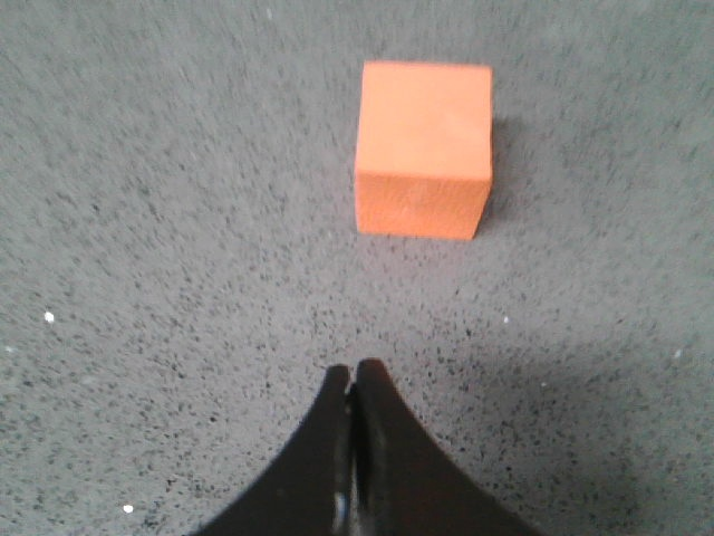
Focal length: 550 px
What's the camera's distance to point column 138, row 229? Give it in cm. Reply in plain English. In this image, the depth of point column 138, row 229 is roughly 28.8 cm.
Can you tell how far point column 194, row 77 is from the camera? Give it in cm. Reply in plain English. Seen from the camera, point column 194, row 77 lies at a depth of 33.3 cm.
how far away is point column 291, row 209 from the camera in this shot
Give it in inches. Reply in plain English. The distance from the camera to point column 291, row 209 is 11.5 in.
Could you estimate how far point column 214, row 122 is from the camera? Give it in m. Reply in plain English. Looking through the camera, point column 214, row 122 is about 0.318 m away.
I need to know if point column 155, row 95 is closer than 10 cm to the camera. no
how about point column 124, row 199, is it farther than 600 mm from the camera no
